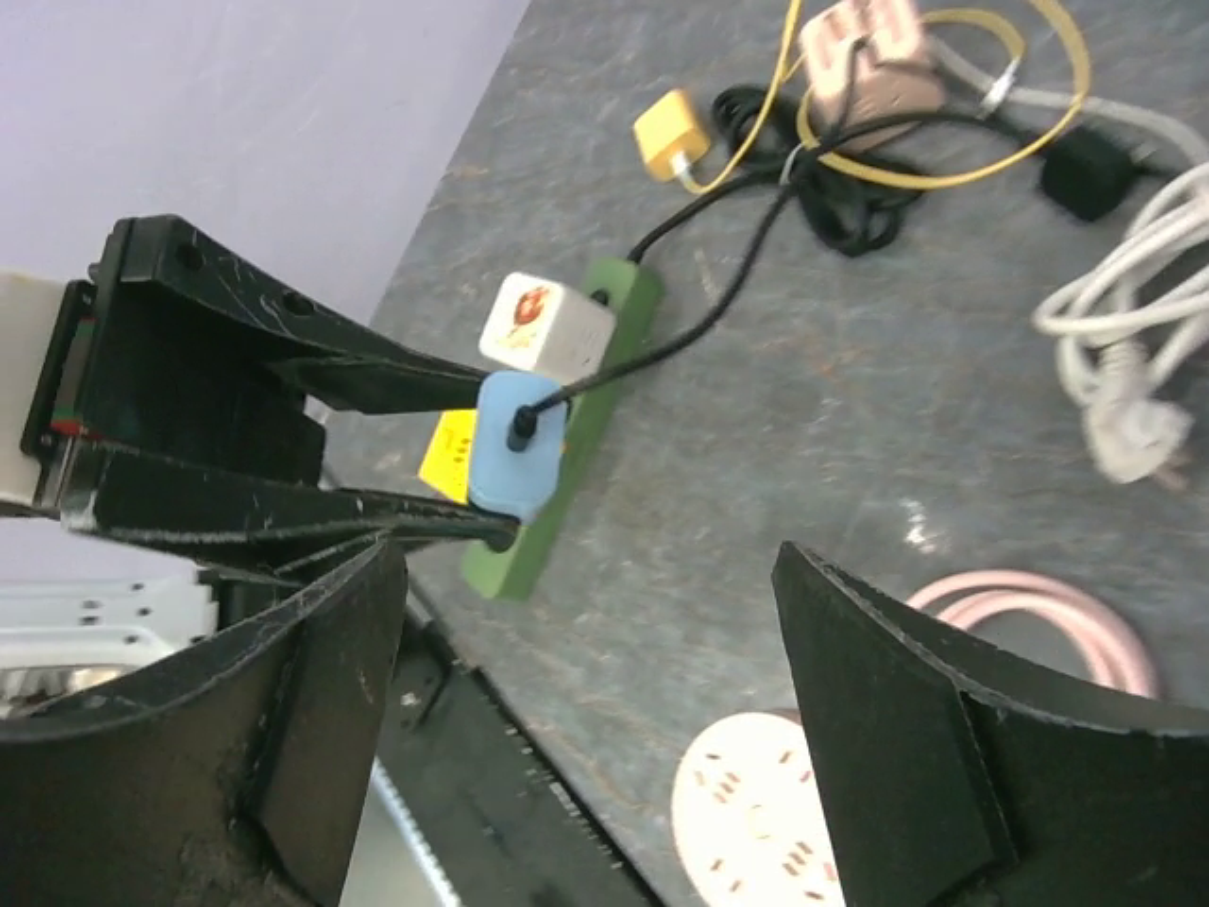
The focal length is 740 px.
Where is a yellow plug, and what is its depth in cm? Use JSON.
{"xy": [669, 136], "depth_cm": 49.9}
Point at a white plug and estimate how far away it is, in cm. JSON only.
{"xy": [552, 331], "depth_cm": 44.3}
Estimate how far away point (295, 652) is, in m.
0.093
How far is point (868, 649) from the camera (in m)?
0.098
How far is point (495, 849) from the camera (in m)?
0.486
